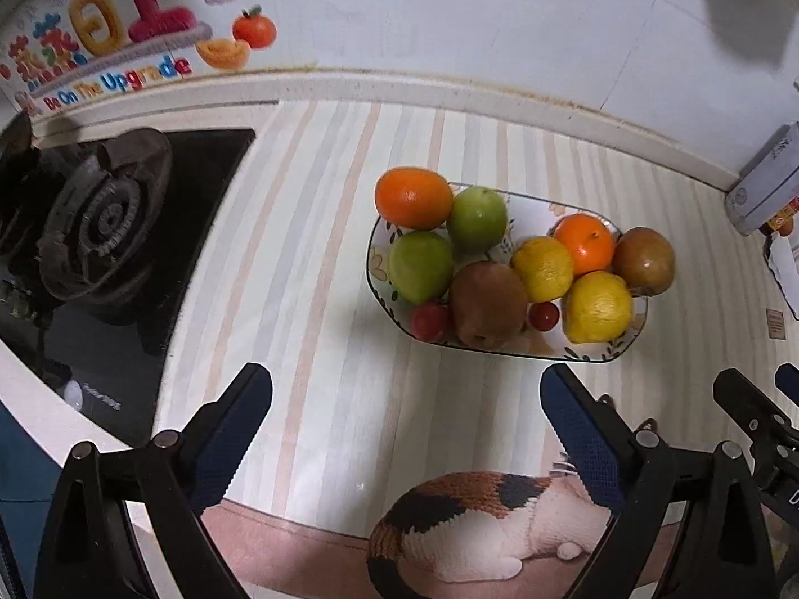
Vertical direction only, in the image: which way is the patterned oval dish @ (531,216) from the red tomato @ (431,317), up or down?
Up
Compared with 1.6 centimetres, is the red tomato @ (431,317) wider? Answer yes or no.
Yes
